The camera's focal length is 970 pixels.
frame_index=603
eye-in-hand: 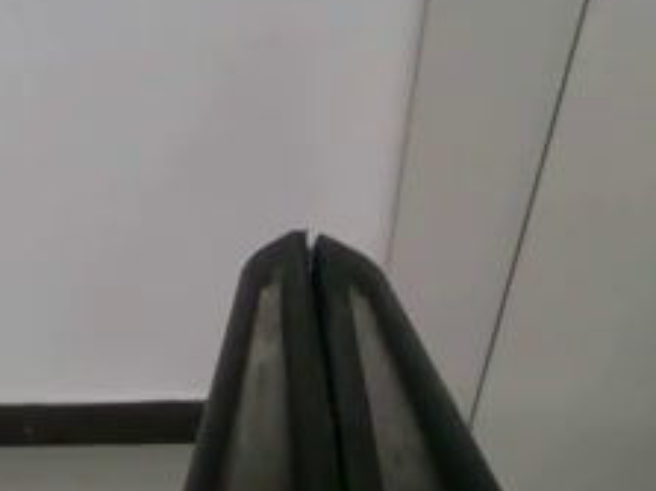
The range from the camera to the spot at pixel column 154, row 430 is 1129 mm.
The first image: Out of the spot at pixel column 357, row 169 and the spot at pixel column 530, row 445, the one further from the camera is the spot at pixel column 357, row 169.
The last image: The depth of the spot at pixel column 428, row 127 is 804 mm.
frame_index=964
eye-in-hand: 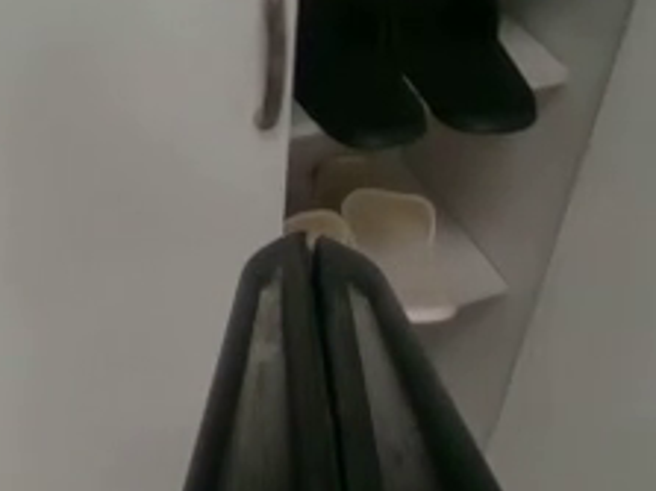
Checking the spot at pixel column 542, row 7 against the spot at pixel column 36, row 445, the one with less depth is the spot at pixel column 36, row 445.
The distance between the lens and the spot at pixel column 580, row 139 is 777 mm.
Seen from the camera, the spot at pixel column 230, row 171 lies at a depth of 555 mm.
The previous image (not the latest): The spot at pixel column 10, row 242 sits 938 mm from the camera.
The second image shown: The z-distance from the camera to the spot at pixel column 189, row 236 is 572 mm.
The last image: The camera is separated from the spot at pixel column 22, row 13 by 436 mm.
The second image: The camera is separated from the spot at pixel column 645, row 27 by 692 mm.
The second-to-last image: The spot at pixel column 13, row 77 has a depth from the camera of 827 mm.
